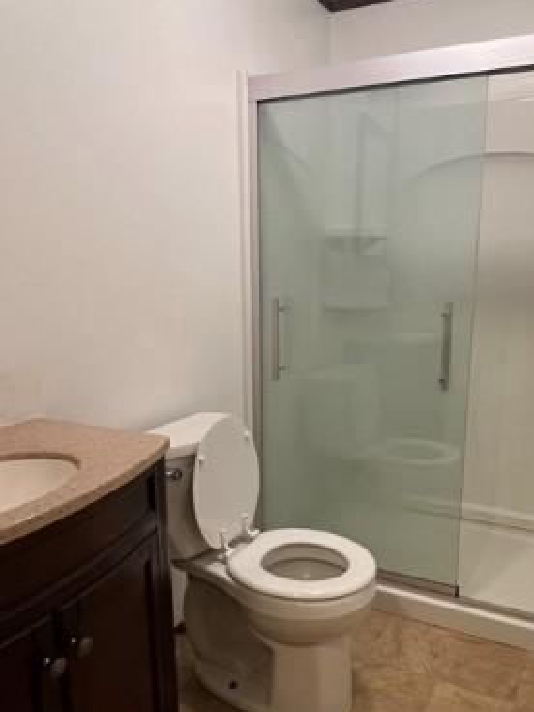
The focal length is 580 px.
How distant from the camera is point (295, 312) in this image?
237cm

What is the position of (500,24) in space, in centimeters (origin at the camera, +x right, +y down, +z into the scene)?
(94, -132, 236)

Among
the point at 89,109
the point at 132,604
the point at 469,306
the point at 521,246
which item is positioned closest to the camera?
the point at 132,604

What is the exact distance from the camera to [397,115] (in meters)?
2.10

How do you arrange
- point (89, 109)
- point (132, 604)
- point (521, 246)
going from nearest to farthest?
point (132, 604), point (89, 109), point (521, 246)

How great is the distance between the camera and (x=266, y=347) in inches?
92.4

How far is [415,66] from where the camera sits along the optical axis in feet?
6.40

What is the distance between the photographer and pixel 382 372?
231 cm

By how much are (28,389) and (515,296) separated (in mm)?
2104

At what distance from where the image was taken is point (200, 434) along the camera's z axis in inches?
66.3

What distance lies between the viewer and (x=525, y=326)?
8.58ft

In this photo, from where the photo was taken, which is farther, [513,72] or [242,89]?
[242,89]

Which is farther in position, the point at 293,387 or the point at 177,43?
the point at 293,387

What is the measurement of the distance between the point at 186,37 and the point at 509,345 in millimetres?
1833

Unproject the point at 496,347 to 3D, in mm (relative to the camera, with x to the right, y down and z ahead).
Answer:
(1093, -34, 2684)

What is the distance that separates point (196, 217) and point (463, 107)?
3.22 feet

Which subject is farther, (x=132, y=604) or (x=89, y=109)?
(x=89, y=109)

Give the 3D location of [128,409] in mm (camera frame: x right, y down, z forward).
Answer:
(-402, 165, 1764)

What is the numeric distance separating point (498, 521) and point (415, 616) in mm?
829

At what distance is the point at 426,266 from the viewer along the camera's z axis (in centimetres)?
219

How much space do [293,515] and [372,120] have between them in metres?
1.58

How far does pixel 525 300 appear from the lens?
2603mm

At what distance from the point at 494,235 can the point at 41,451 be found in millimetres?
2188
